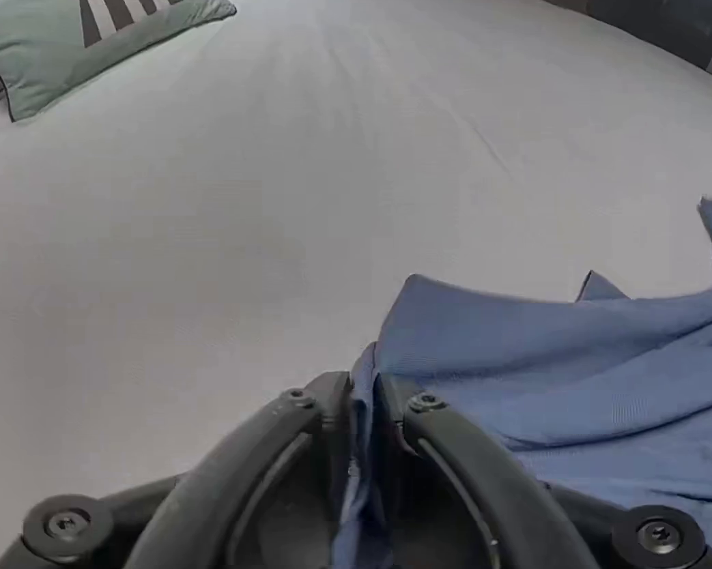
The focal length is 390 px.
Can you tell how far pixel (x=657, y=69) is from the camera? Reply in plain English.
Pixel (x=657, y=69) sits about 66.3 centimetres away.
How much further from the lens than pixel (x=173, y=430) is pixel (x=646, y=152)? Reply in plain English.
Approximately 20.5 centimetres.
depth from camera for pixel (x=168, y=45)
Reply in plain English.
About 45.4 centimetres.
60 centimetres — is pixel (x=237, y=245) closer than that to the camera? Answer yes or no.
Yes
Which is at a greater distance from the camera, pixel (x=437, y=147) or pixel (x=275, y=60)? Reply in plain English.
My answer is pixel (x=275, y=60).
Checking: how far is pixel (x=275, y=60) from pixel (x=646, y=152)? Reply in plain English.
approx 51.6 centimetres
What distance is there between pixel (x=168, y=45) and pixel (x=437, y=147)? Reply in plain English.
Looks like 43.1 centimetres.
